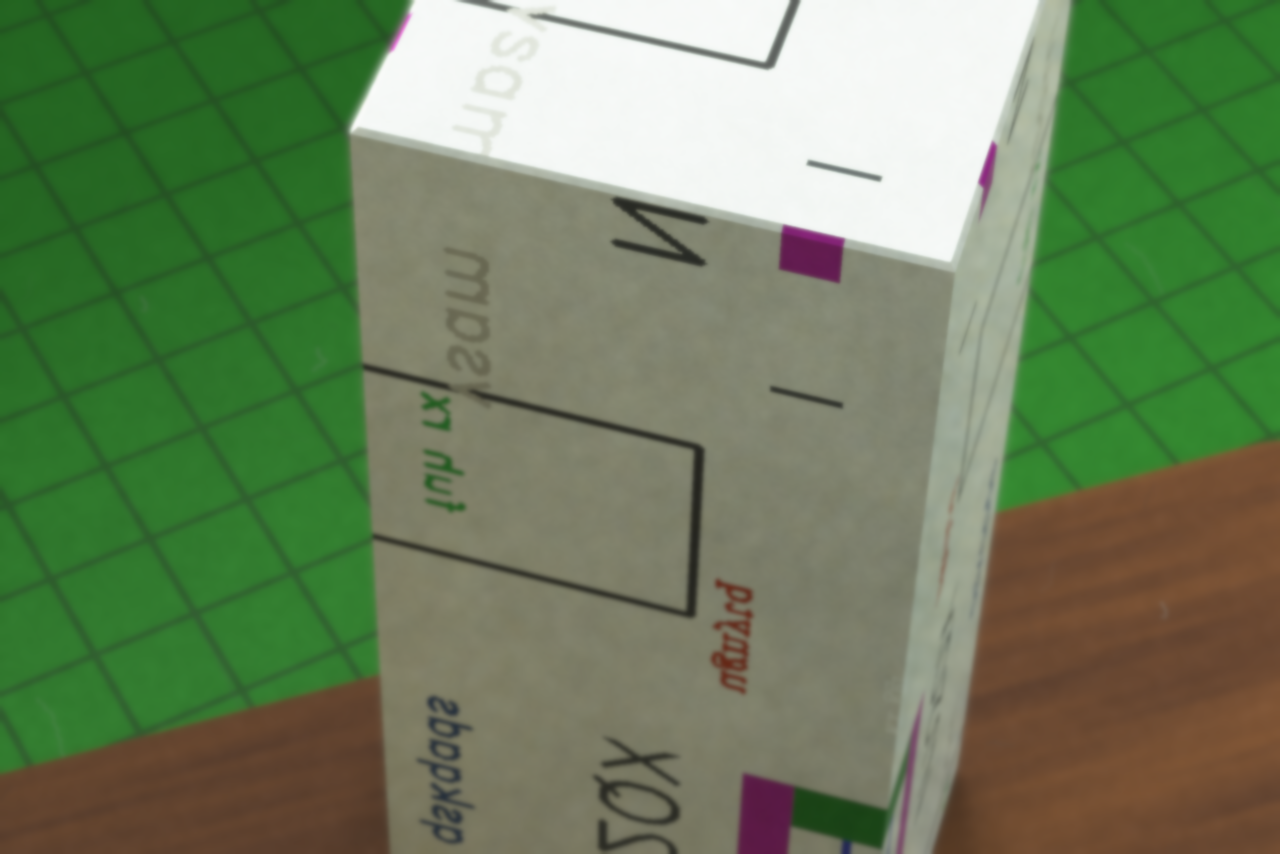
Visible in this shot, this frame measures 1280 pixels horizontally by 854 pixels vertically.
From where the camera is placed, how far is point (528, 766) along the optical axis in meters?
0.530

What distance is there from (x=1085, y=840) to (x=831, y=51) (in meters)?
0.215

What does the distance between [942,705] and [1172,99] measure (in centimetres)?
21.7

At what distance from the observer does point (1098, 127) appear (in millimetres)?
737

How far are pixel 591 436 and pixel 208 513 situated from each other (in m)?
0.211

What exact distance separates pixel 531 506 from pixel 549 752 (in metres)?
0.055

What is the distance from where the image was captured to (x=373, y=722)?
63.6cm

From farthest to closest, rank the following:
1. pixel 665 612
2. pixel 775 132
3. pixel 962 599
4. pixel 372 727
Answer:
pixel 372 727
pixel 962 599
pixel 665 612
pixel 775 132

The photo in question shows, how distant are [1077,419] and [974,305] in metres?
0.229

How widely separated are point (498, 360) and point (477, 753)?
8.8cm

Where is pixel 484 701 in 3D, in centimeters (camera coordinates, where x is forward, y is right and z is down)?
(52.1, -2.2, 3.9)

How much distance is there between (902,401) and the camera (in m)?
0.447

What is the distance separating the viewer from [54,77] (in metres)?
0.741

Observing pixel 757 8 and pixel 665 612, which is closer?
pixel 757 8

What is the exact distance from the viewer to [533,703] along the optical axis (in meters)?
0.518

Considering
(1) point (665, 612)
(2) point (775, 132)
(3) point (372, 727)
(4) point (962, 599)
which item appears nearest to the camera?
(2) point (775, 132)

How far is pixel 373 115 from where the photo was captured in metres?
0.442

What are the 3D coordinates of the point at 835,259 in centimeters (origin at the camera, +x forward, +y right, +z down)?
(43.2, 2.3, -2.0)

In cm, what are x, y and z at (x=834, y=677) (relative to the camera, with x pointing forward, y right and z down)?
(49.3, 2.6, 3.4)

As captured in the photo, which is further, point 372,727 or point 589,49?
point 372,727

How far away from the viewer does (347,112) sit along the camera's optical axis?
0.736 metres

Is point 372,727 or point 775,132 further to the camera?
point 372,727

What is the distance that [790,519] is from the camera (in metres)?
0.471
